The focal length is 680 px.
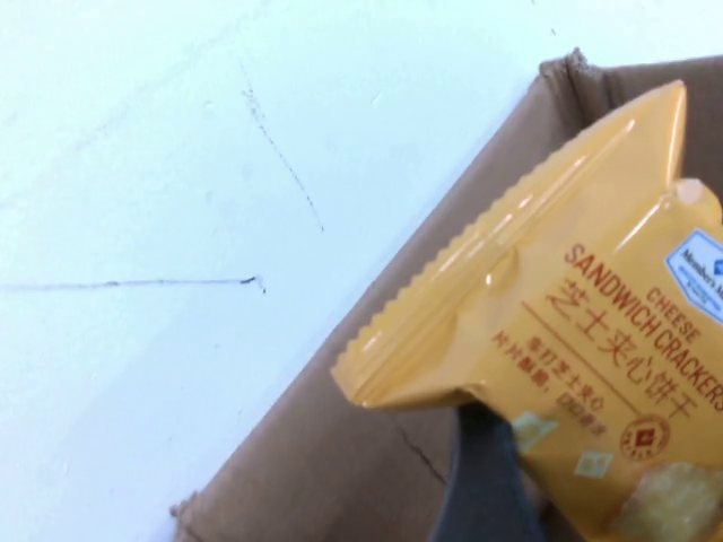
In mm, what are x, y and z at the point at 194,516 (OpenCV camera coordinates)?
(-57, 82, 239)

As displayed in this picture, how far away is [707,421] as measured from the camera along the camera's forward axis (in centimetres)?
11.2

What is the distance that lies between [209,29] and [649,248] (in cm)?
18.1

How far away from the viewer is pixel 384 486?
28.4cm

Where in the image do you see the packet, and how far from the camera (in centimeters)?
[576, 328], 11.0 centimeters

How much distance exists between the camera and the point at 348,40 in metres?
0.278

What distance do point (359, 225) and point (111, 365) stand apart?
0.383 ft

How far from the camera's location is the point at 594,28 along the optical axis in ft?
1.276

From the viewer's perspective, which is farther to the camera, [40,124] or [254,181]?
[254,181]

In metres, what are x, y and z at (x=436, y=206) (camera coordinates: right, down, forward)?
(0.037, -0.035, 0.320)

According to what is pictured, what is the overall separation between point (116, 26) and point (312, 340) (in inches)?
5.28

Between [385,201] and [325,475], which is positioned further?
[385,201]

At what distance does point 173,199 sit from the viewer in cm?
23.2

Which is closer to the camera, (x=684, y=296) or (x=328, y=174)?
(x=684, y=296)

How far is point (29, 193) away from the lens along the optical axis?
202 millimetres

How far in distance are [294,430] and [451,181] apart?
14.2cm

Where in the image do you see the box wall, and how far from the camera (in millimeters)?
(362, 463), 276 millimeters

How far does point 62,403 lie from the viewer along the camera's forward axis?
21.4 cm

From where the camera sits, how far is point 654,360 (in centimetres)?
11.1
